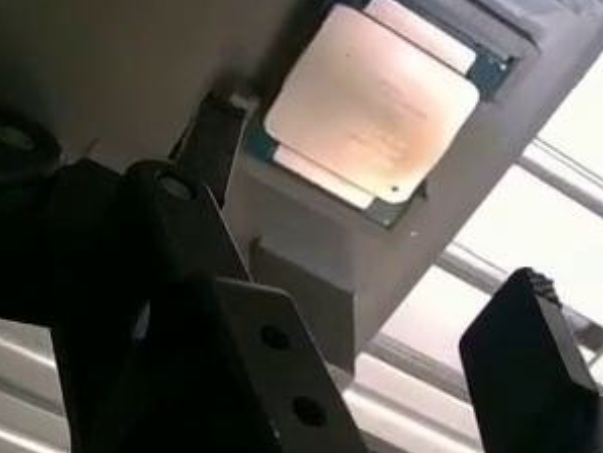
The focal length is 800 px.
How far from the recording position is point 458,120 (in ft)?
0.632

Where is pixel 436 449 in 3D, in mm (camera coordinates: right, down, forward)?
(48, 80, 280)

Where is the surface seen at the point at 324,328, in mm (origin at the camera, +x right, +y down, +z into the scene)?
(7, 28, 214)

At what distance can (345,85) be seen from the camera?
0.622 ft

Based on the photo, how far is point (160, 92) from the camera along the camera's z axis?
20.7 cm

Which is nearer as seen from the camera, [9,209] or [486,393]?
[9,209]

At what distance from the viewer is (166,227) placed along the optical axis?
104mm

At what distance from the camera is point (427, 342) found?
25.5cm

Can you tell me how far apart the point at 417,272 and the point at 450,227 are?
0.017 m

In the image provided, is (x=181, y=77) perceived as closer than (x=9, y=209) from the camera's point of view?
No

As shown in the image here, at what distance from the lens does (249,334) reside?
0.084 m

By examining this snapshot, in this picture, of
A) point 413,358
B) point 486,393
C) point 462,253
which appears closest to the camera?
point 486,393

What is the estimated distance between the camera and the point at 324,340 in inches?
8.26

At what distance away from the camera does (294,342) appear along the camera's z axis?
8.7cm

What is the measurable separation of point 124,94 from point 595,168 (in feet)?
0.427

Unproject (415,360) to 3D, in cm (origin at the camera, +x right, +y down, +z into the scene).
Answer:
(3.8, 4.4, 25.9)

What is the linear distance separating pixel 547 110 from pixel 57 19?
0.125m

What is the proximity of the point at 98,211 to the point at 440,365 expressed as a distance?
0.560 ft

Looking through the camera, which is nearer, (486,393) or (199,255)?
(199,255)

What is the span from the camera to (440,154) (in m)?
0.197

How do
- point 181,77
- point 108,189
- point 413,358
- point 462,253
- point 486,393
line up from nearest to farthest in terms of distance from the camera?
point 108,189
point 486,393
point 181,77
point 462,253
point 413,358

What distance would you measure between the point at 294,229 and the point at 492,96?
0.066 meters

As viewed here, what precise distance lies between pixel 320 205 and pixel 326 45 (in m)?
0.044
